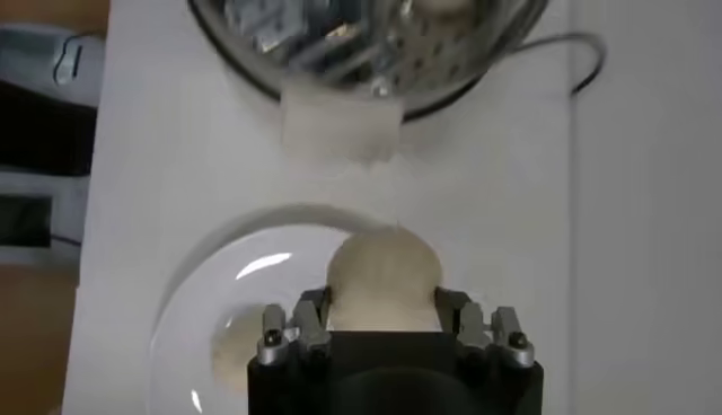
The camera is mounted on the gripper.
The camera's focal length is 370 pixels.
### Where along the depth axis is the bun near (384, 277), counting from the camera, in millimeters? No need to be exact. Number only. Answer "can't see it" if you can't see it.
226

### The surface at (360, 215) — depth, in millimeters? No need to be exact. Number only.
485

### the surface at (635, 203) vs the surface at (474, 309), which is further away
surface at (635, 203)

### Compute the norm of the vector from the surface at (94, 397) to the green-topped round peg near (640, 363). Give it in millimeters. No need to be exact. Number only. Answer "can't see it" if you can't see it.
can't see it

